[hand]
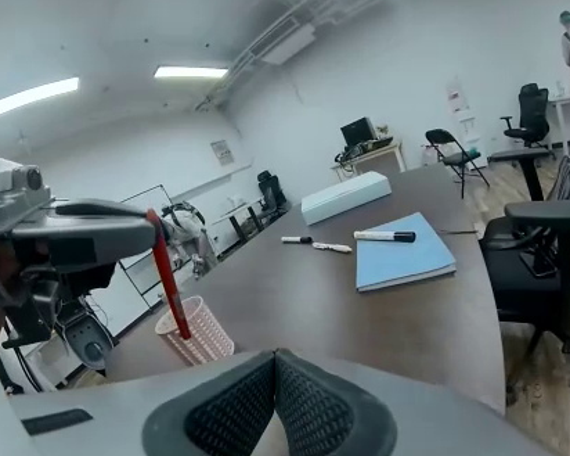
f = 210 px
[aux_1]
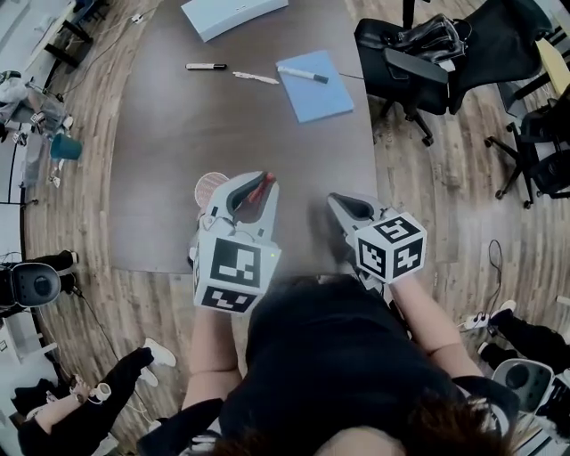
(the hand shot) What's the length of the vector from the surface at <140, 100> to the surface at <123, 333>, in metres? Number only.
3.82
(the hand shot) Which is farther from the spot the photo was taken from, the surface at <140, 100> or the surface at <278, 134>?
surface at <278, 134>
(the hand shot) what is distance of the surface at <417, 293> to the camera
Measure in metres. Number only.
0.25
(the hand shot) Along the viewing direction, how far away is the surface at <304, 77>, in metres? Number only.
3.49
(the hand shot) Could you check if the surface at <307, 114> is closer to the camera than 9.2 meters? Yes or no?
yes
